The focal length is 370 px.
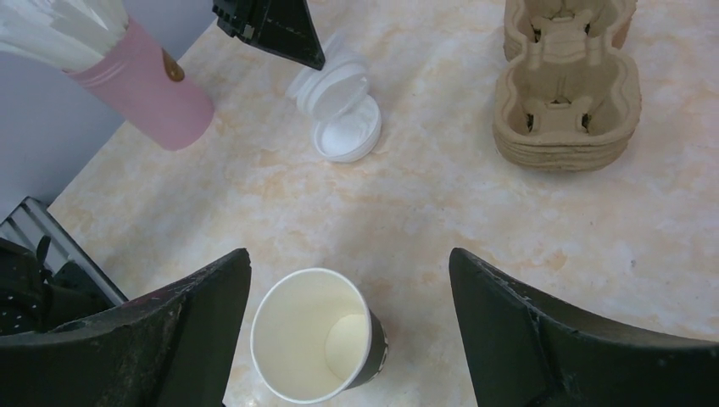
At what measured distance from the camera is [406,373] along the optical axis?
1.044ft

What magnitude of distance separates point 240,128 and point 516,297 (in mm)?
499

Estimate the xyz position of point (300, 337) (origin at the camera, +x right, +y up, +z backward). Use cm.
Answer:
(-5.1, -11.2, -31.3)

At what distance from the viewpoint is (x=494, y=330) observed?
0.10 meters

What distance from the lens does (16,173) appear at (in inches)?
23.12

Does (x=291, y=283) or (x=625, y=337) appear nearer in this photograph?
(x=625, y=337)

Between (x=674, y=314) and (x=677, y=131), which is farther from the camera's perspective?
(x=677, y=131)

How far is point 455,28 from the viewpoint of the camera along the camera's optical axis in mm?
480

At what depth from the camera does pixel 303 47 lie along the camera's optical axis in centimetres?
33.3

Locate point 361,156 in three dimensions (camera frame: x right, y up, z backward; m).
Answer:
(0.002, 0.058, -0.430)

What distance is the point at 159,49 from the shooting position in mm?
474

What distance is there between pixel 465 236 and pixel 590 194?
0.12 meters

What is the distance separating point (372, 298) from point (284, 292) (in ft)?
0.36

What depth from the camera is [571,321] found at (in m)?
0.08

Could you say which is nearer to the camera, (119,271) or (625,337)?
(625,337)

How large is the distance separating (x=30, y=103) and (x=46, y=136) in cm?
5.8

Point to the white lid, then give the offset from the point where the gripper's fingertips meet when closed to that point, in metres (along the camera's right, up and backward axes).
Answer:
(331, 85), offset (-0.025, 0.144, -0.225)

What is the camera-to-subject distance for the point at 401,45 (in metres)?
0.50
